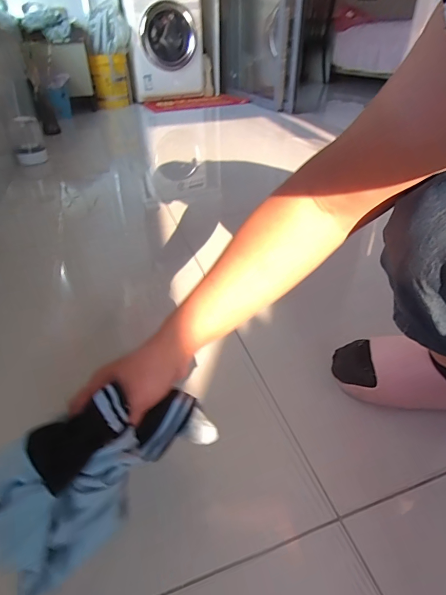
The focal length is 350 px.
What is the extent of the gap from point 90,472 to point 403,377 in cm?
45.2

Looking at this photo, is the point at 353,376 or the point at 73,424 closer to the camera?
the point at 73,424

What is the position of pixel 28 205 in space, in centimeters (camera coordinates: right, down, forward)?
(-97.0, -46.3, 166.8)

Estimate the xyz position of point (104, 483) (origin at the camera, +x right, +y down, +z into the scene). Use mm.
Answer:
(-96, 148, 295)

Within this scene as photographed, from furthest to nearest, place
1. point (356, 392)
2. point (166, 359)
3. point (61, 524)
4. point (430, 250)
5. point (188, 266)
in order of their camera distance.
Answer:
point (188, 266) > point (356, 392) > point (166, 359) > point (61, 524) > point (430, 250)

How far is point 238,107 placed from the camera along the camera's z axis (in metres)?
2.545

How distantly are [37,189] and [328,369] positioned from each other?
159.0 centimetres

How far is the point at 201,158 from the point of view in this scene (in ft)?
7.564

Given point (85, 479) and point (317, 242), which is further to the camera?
point (317, 242)

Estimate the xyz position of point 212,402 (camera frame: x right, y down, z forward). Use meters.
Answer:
(-0.017, 0.166, 0.585)

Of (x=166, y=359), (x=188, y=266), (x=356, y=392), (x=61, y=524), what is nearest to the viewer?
(x=61, y=524)

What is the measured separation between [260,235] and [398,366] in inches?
14.06

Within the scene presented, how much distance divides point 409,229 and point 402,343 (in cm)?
36.8

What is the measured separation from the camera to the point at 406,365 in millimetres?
551

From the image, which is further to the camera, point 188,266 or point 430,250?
point 188,266

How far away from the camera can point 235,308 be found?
35.6cm

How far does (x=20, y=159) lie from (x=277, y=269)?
1588 millimetres

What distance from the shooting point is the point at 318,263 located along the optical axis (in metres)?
0.358

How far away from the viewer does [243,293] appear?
350 millimetres

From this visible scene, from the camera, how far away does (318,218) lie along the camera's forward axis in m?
0.324

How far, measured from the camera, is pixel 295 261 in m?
0.344

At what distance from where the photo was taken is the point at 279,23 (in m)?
2.234

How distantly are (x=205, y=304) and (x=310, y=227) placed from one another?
0.125 metres
